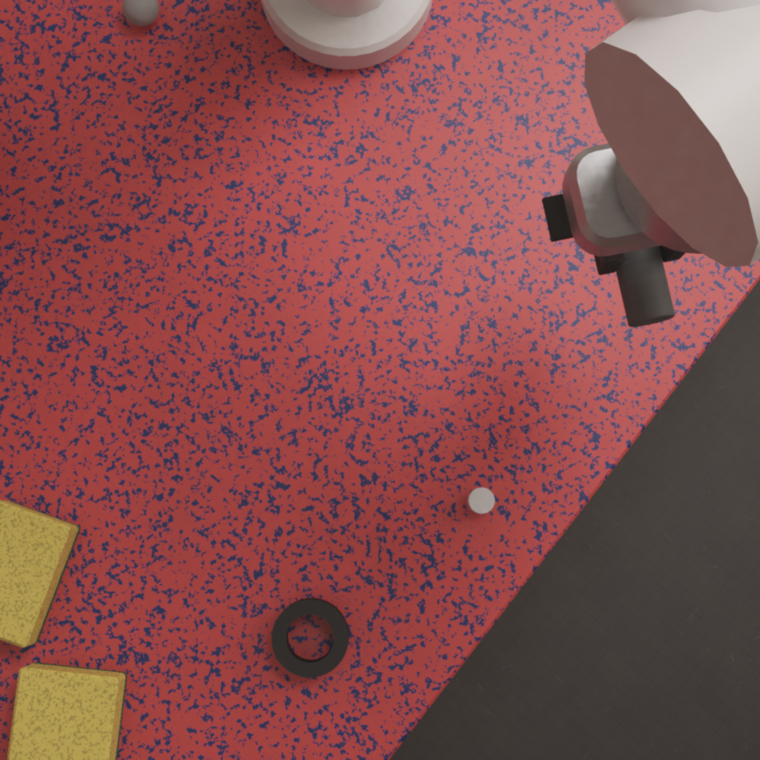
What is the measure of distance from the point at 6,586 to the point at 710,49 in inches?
24.30

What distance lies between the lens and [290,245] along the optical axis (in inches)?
36.27

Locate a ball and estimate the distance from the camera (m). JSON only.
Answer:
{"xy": [140, 11], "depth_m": 0.915}

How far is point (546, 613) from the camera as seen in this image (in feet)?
5.183

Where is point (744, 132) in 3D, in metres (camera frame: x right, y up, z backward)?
(0.117, 0.079, -0.416)

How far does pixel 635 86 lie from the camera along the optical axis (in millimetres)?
445

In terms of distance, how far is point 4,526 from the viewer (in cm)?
86.7

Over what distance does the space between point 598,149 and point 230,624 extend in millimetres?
452

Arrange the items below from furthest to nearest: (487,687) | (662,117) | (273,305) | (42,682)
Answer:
(487,687) → (273,305) → (42,682) → (662,117)

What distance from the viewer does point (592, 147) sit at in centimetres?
59.9

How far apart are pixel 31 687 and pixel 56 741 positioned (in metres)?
0.039

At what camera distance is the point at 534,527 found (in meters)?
0.901

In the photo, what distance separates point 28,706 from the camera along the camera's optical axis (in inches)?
33.54

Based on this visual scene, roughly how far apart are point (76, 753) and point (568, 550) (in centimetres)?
85.5

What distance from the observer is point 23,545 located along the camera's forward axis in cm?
86.5

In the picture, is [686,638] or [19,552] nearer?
[19,552]

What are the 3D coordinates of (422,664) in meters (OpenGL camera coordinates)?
(0.029, -0.195, -0.890)

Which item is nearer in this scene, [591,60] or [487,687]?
[591,60]
